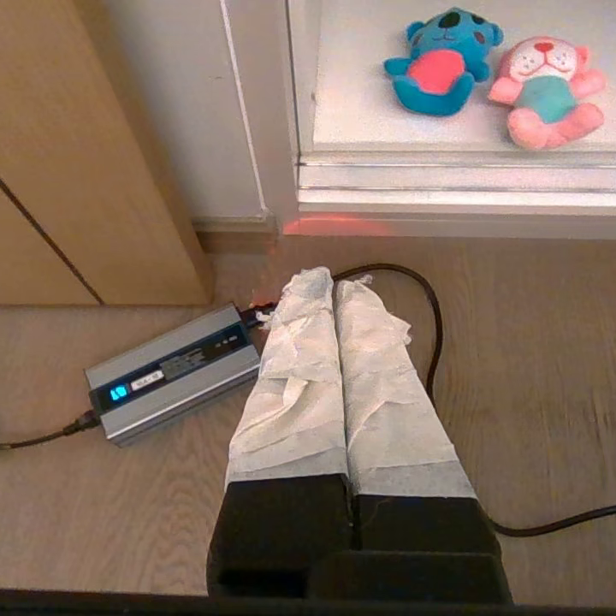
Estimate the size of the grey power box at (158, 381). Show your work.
Real span ≈ 21.6 cm
Edges: (95, 411), (249, 339)
Span in the image = √((249 − 95)² + (411 − 339)²) = 170 px
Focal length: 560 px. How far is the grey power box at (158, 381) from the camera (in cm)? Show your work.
Distance = focal length × real span ÷ span in the image = 560 × 21.6 ÷ 170 = 71.2 cm
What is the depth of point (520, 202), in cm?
76.0
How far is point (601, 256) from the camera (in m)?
0.793
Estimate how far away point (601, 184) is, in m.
0.757
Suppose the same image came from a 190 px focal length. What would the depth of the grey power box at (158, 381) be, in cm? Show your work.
Distance = focal length × real span ÷ span in the image = 190 × 21.6 ÷ 170 = 24.1 cm
